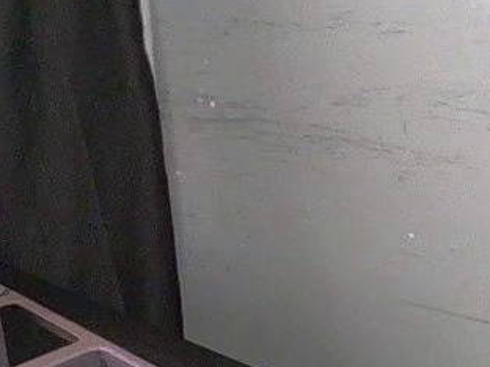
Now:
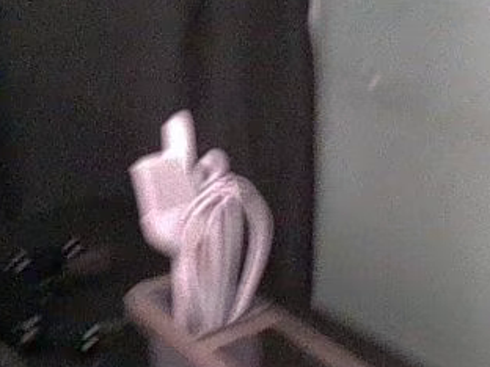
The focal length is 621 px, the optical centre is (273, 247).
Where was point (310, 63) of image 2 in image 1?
[148, 89]
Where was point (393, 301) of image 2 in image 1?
[258, 327]
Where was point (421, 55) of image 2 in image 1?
[252, 71]
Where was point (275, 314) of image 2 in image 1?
[14, 293]
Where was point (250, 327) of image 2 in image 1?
out of view
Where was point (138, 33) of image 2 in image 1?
out of view
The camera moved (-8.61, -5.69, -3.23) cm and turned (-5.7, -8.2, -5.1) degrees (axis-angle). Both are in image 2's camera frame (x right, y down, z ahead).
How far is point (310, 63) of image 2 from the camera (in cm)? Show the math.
Same point in image 1: (148, 89)
Lens distortion: small
Without the rotation = (148, 89) rotated by (5.7, 8.2, 5.1) degrees = (253, 18)
Disparity in x = 253 − 310 = -57 px
Pixels from centre = 253 − 273 = -20 px
Depth = (focal length × move right − pixels from centre × move ahead) / disparity = (621 × (-8.61) − (-20) × (-3.23)) / (-57) = (-5346.81 − 64.6) / (-57) = -5411.41 / (-57) = 94.9 cm
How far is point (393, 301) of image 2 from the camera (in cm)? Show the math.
Same point in image 1: (258, 327)
Lens distortion: small
Without the rotation = (258, 327) rotated by (5.7, 8.2, 5.1) degrees = (343, 267)
Disparity in x = 343 − 393 = -50 px
Pixels from centre = 343 − 273 = 70 px
Depth = (focal length × move right − pixels from centre × move ahead) / disparity = (621 × (-8.61) − 70 × (-3.23)) / (-50) = (-5346.81 − (-226.1)) / (-50) = -5120.71 / (-50) = 102.4 cm
